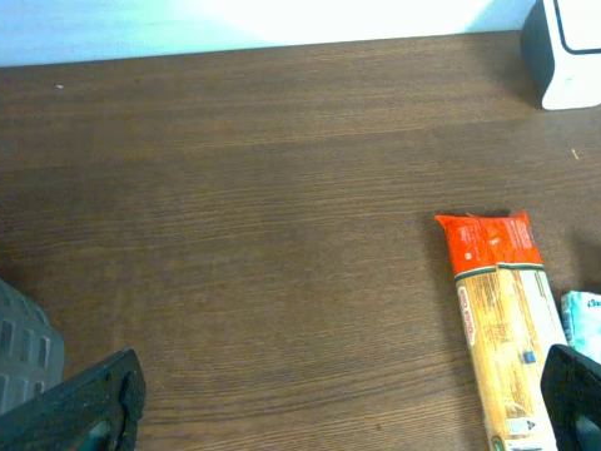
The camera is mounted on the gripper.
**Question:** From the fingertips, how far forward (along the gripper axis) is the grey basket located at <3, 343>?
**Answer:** 0.119 m

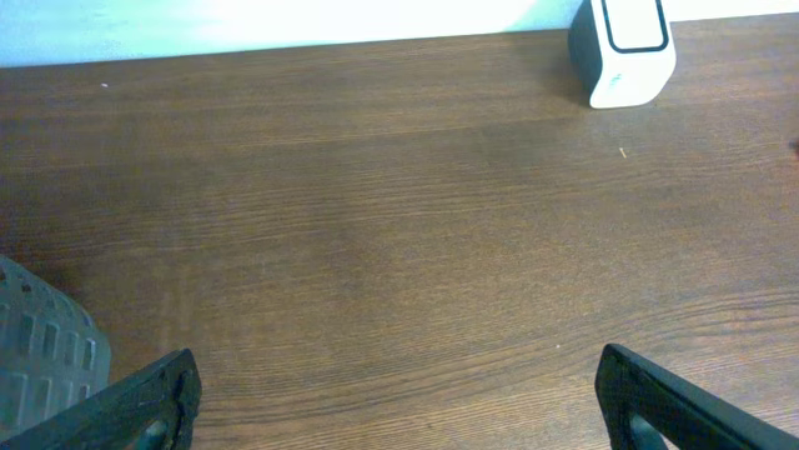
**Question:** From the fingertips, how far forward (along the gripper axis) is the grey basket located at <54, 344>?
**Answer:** 0.127 m

